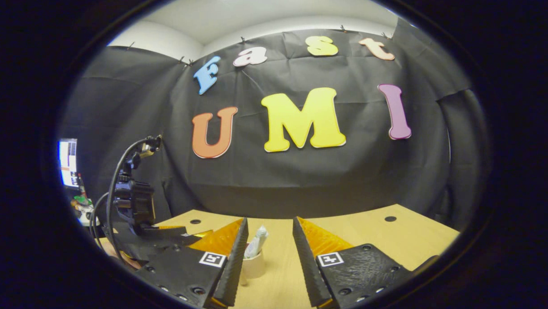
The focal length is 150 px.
What distance separates the surface at 329,69 from the camera, in mm? A rough figure will do. Just the number.

583

What is the depth value of the surface at 345,71, in mm? A rough figure will do. Just the number.

552

Tell me the distance from the viewpoint to the surface at 204,130. Use mm. A rough figure will do. Just the number.

754

Could you estimate how far the surface at 324,235 is from the camera, in mm? A rough figure will do. Just the number.

94

How much distance separates the camera from the surface at 312,251, in mm? A rough figure will do. Just the number.

73

How far away does the surface at 202,127 sit from the point where this was shot, in mm? A rough figure will do. Just the number.

761

Compute the norm of the vector from the surface at 345,71 to the surface at 204,130. Use mm. A rough figure will do. Just the number.

860

